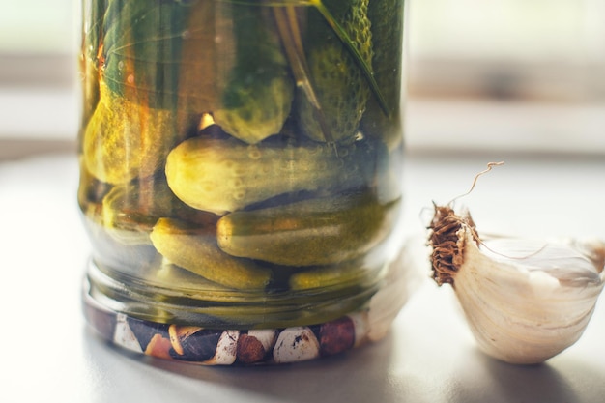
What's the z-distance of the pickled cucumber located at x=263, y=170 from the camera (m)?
Around 0.302 m.
